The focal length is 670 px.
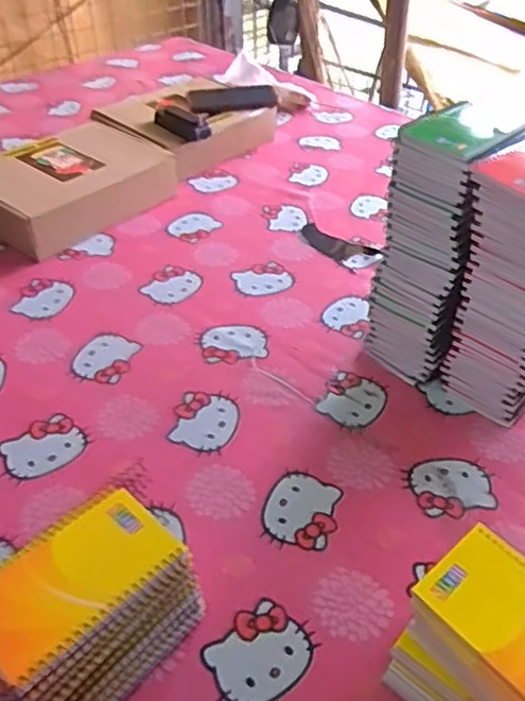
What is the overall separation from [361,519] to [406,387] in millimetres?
194

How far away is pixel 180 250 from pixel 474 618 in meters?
0.701

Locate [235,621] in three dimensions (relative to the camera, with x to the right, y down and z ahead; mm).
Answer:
(-20, 226, 582)

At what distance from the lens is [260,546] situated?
63.6cm

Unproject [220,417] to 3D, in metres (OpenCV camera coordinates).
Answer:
(-0.045, 0.074, 0.762)

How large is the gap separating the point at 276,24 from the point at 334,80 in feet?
0.957

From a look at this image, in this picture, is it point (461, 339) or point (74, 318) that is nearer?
point (461, 339)

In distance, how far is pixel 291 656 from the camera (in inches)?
22.01

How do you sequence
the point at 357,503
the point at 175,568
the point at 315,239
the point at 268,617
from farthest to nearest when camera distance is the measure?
1. the point at 315,239
2. the point at 357,503
3. the point at 268,617
4. the point at 175,568

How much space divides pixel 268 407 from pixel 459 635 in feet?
1.201

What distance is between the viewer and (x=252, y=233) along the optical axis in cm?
104.1

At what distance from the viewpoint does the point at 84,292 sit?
0.954 meters

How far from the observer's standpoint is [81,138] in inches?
44.48

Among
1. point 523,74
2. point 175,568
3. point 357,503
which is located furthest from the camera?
point 523,74

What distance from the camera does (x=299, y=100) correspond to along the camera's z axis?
1.404 metres

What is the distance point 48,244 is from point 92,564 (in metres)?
0.634

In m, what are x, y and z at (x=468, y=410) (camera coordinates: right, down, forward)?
(0.234, 0.068, 0.750)

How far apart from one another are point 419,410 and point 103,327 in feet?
1.349

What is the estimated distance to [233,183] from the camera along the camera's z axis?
1172mm

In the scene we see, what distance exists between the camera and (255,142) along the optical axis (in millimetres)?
1247

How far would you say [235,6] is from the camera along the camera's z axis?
1.934 meters

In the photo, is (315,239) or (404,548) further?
(315,239)

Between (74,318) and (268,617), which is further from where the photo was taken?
(74,318)
